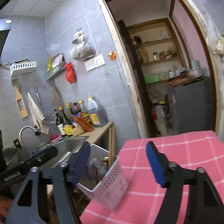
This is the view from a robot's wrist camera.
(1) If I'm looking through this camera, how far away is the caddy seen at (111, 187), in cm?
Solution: roughly 20 centimetres
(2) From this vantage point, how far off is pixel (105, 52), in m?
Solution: roughly 0.72 metres
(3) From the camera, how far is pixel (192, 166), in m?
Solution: roughly 0.23 metres
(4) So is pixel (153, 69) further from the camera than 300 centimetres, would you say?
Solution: no
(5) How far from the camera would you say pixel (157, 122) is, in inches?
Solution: roughly 63 inches
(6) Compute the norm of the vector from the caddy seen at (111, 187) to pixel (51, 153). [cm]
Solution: roughly 16 centimetres
